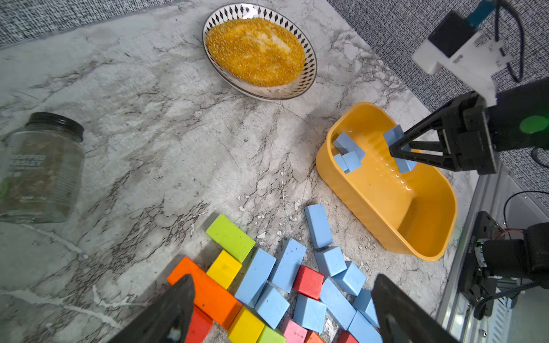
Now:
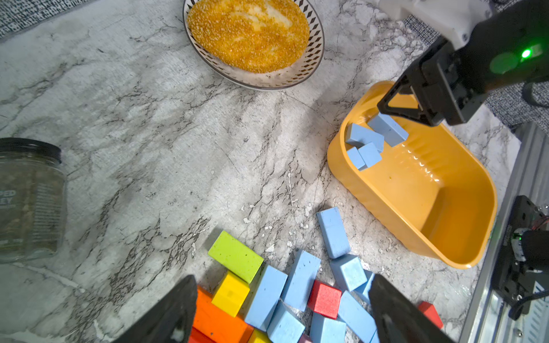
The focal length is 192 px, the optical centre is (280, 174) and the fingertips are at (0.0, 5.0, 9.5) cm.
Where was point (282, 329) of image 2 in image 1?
[269, 303]
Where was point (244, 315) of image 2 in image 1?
[234, 291]
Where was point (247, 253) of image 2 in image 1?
[241, 235]
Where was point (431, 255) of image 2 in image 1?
[405, 251]
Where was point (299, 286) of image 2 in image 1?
[286, 270]
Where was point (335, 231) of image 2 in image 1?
[321, 224]
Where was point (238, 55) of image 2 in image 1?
[246, 69]
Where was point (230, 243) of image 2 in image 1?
[226, 225]
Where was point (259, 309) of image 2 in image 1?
[248, 287]
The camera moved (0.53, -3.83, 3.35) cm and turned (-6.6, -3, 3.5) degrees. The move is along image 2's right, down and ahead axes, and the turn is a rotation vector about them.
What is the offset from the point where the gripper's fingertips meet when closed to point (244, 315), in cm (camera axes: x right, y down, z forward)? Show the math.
Same point in image 1: (234, 291)
Lens distortion: small
With the camera's turn undone = (234, 291) rotated by (6.6, 3, -3.5) degrees = (253, 264)
Parallax in y = 264 − 315 = -51 px
Pixels from centre = 264 − 174 = 90 px
Depth = (focal length × move down − pixels from centre × move ahead) / parallax = (192 × (-3.83) − 90 × 3.35) / (-51) = (-735.36 − 301.5) / (-51) = -1036.86 / (-51) = 20.3 cm
Right of the camera ≈ -3.8 cm
Down from the camera ≈ 13.9 cm
Offset = (right, down, depth) − fingertips = (-3.8, 13.9, 20.3) − (0.0, 5.0, 9.5) = (-3.8, 8.9, 10.8) cm
Between the fingers? no
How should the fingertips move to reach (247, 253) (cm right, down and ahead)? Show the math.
Same point in image 1: (241, 235)
Lens distortion: small
With the camera's turn undone = (241, 235) rotated by (6.6, 3, -3.5) degrees = (255, 213)
Parallax in y = 213 − 253 = -40 px
Pixels from centre = 213 − 174 = 39 px
Depth = (focal length × move down − pixels from centre × move ahead) / parallax = (192 × (-3.83) − 39 × 3.35) / (-40) = (-735.36 − 130.65) / (-40) = -866.01 / (-40) = 21.7 cm
Right of the camera ≈ -3.7 cm
Down from the camera ≈ 8.3 cm
Offset = (right, down, depth) − fingertips = (-3.7, 8.3, 21.7) − (0.0, 5.0, 9.5) = (-3.7, 3.3, 12.2) cm
Between the fingers? no
